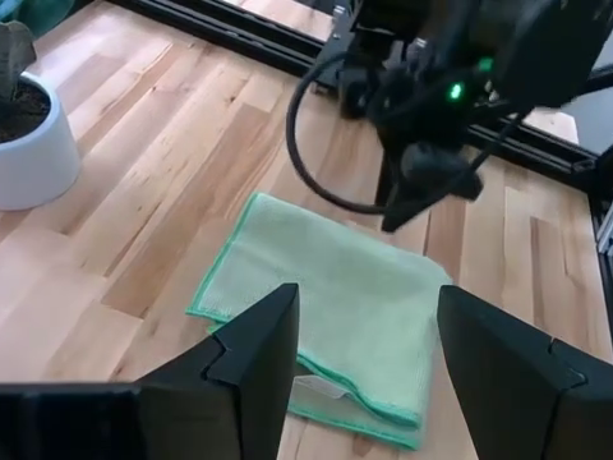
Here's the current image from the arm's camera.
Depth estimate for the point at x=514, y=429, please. In camera coordinates, the point at x=514, y=429 has a depth of 6.7 centimeters.
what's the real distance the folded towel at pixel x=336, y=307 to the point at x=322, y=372 A straight line from the folded towel at pixel x=336, y=307 to the point at x=322, y=372 would be 6.4 centimeters long.
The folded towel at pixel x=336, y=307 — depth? The range from the camera to the folded towel at pixel x=336, y=307 is 38.7 centimeters.
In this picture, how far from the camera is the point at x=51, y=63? The z-distance from the camera to the point at x=51, y=63 is 49.4 centimeters.
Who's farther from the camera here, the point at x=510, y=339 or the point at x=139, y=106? In this photo, of the point at x=510, y=339 and the point at x=139, y=106, the more distant one is the point at x=139, y=106.
